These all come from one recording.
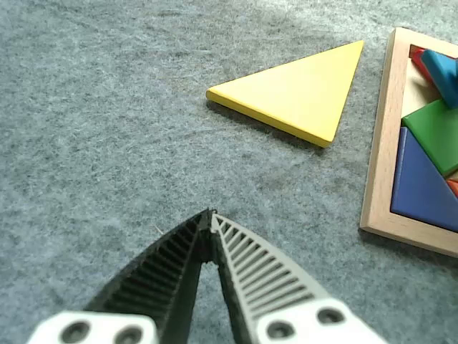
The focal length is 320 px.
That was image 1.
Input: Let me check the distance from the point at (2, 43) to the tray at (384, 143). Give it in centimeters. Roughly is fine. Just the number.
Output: 20
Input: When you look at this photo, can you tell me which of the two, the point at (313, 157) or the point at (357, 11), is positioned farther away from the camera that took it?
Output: point at (357, 11)
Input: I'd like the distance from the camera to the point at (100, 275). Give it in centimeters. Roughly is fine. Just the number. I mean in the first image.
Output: 14
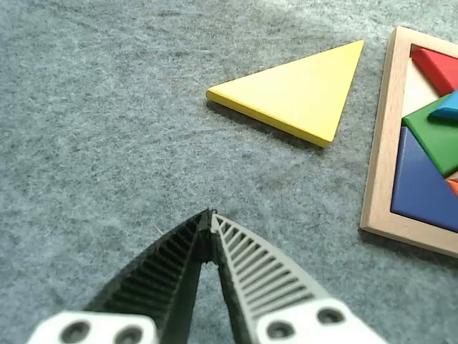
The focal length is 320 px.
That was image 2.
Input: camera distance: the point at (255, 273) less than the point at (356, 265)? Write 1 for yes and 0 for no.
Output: 1
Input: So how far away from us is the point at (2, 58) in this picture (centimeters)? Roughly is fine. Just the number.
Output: 16
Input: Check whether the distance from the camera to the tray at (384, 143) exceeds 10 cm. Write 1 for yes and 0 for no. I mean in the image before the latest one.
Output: 1
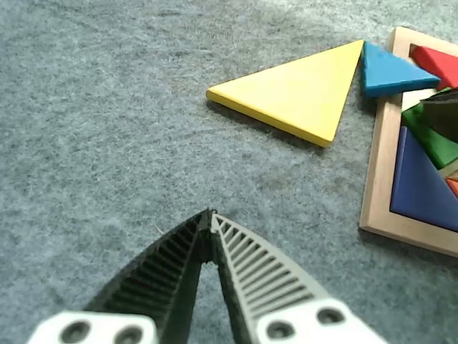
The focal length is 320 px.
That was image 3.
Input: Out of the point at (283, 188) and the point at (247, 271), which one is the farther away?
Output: point at (283, 188)
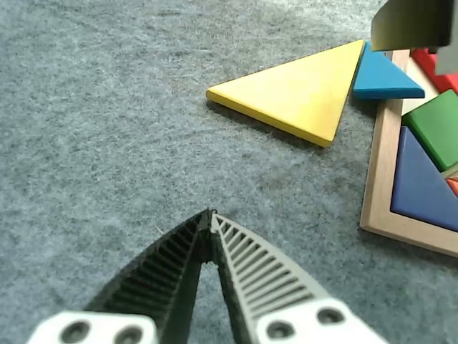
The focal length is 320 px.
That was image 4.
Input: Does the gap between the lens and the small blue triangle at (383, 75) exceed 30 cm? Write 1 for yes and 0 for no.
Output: 0
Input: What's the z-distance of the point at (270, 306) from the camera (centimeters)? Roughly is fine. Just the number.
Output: 8
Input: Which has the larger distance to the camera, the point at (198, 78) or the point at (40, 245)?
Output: point at (198, 78)
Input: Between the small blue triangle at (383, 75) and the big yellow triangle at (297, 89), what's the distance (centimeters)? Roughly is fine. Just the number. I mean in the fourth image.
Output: 5
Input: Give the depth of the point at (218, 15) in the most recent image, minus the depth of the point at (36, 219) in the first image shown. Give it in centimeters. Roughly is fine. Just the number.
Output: 4
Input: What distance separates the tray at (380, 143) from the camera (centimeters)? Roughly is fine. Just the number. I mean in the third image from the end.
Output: 16
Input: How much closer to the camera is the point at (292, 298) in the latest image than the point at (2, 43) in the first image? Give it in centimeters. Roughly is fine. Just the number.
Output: 8
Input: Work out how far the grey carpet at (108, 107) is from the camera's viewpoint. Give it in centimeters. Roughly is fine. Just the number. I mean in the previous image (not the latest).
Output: 16
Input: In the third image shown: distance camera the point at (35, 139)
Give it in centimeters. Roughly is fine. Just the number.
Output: 15
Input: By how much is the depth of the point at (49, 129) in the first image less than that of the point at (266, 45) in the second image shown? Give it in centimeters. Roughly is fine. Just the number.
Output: 3
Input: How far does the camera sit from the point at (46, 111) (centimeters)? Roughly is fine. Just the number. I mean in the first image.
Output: 16
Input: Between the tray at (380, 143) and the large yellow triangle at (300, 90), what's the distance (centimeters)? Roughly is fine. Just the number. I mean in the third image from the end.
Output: 5
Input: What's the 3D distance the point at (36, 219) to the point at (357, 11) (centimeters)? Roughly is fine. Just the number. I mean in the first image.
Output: 21
